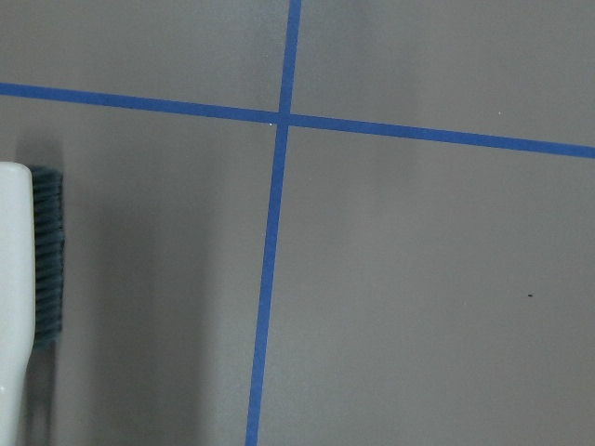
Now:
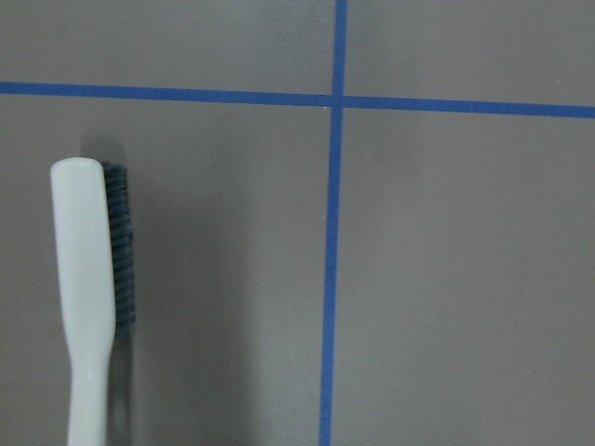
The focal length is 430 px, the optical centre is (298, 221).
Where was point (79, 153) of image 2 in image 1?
[14, 155]
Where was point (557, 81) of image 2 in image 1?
[499, 114]
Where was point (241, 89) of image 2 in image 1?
[186, 100]
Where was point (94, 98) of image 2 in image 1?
[33, 99]
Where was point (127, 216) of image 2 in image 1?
[60, 223]
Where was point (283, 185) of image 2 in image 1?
[223, 199]
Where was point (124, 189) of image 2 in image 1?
[58, 194]
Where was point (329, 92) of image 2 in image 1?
[276, 109]
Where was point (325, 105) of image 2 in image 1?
[271, 122]
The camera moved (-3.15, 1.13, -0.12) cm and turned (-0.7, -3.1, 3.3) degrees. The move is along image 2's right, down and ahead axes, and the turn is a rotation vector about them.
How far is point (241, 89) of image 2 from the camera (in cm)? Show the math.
In image 1: (186, 100)
Lens distortion: small
Without the rotation = (186, 100) rotated by (0.7, 3.1, -3.3) degrees = (203, 102)
Parallax in x = 203 − 241 = -38 px
Pixels from centre = 203 − 298 = -95 px
Depth = (focal length × move right − pixels from centre × move ahead) ÷ parallax = (430 × (-3.15) − (-95) × (-0.12)) ÷ (-38) = (-1354.5 − 11.4) ÷ (-38) = -1365.9 ÷ (-38) = 35.9 cm
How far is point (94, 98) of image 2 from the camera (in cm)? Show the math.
In image 1: (33, 99)
Lens distortion: small
Without the rotation = (33, 99) rotated by (0.7, 3.1, -3.3) degrees = (57, 112)
Parallax in x = 57 − 94 = -37 px
Pixels from centre = 57 − 298 = -241 px
Depth = (focal length × move right − pixels from centre × move ahead) ÷ parallax = (430 × (-3.15) − (-241) × (-0.12)) ÷ (-37) = (-1354.5 − 28.92) ÷ (-37) = -1383.42 ÷ (-37) = 37.4 cm
